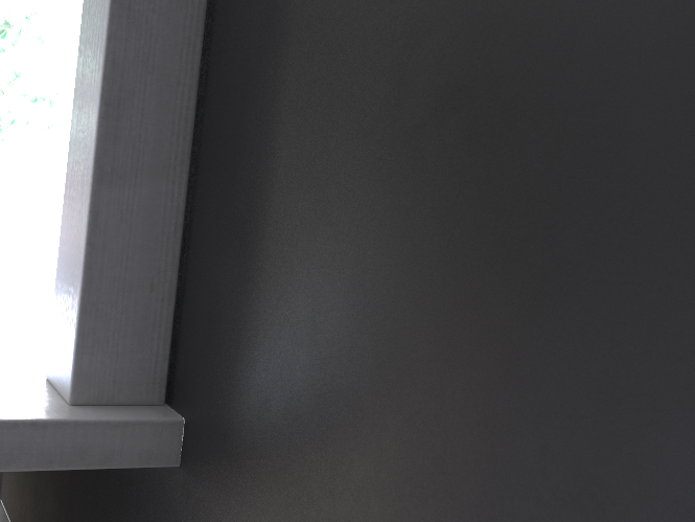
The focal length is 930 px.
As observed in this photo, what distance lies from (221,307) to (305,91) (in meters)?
0.32

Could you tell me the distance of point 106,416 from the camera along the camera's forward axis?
1.22 meters

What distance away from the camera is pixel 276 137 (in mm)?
1057

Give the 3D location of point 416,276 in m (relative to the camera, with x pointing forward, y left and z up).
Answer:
(0.77, -0.06, -0.01)

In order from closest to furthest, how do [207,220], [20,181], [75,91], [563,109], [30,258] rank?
[563,109] → [207,220] → [75,91] → [20,181] → [30,258]

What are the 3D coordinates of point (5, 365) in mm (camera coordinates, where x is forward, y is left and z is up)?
(1472, 540, -165)

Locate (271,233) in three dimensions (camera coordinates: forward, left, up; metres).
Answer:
(1.05, 0.09, 0.03)

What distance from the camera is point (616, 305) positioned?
569mm

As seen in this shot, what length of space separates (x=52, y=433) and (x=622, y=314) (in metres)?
0.84

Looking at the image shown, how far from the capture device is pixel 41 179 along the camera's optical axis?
9.30 feet

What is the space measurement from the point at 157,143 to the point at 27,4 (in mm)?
1658

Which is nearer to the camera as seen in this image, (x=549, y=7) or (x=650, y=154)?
(x=650, y=154)

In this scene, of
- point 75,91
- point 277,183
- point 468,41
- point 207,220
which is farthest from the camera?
point 75,91

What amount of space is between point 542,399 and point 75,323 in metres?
0.81

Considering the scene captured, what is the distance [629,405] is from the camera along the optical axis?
1.81ft

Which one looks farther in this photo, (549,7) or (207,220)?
(207,220)

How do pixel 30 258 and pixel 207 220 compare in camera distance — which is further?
pixel 30 258

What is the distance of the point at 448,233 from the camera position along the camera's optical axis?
2.42ft

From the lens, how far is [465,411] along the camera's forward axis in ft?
2.29

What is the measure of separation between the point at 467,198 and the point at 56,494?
1.49 meters

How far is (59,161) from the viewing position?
286cm

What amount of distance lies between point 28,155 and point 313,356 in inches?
84.1

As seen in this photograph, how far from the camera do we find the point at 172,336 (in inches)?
52.4
